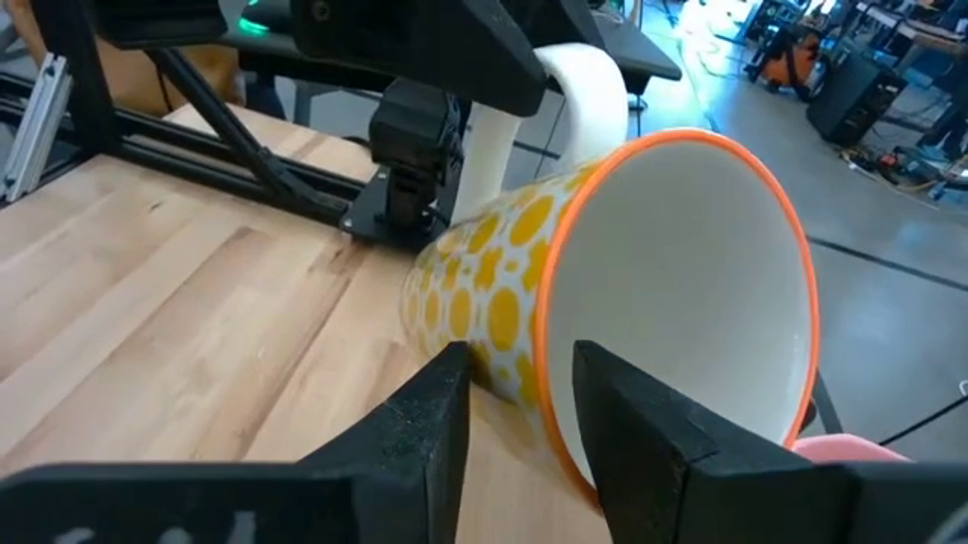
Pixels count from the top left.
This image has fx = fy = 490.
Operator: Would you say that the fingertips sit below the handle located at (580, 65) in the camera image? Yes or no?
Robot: Yes.
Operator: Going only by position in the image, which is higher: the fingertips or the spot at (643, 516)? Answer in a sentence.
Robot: The fingertips are higher in the image.
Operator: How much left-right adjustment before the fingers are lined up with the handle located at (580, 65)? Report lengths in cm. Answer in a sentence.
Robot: Lining my fingers up with the handle located at (580, 65) takes a sideways move of 1.2 cm right.
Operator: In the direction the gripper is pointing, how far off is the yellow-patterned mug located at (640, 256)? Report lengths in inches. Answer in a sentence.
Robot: Along where the gripper points, the separation between its tips and the yellow-patterned mug located at (640, 256) is 1.6 in.
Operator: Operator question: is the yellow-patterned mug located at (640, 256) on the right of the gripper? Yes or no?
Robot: yes
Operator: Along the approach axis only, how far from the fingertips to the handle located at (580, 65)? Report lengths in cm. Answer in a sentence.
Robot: Measured along the approach axis, the fingertips are short of the handle located at (580, 65) by 2.3 cm.
